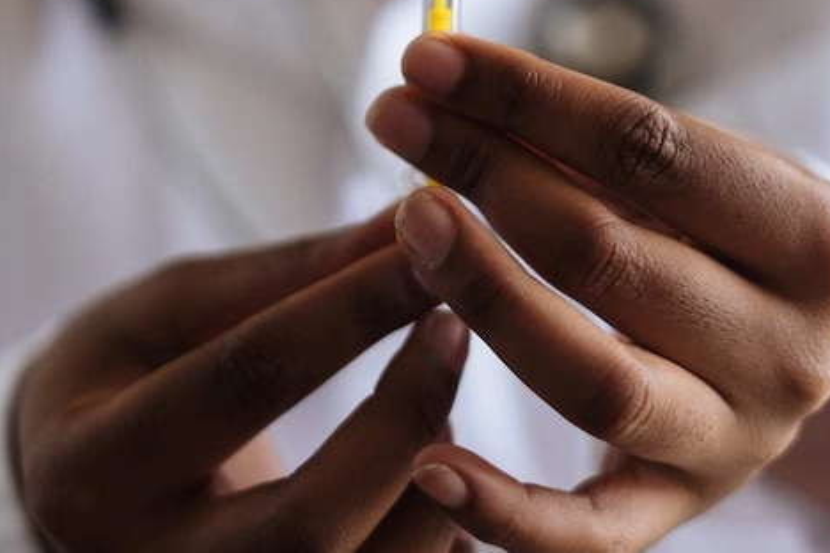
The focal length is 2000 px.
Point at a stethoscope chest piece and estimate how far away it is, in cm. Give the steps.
Location: (607, 32)
Opposite edges: (540, 13), (667, 54)
Apparent span = sqrt((667 - 540)^2 + (54 - 13)^2) = 133 px
Physical span: about 4.1 cm
Depth = focal length * physical span / apparent span = 2000 * 4.1 / 133 = 61.7 cm
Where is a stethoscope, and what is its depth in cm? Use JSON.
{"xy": [561, 25], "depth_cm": 61.3}
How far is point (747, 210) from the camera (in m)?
0.408
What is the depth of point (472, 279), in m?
0.397
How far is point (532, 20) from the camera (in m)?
0.629
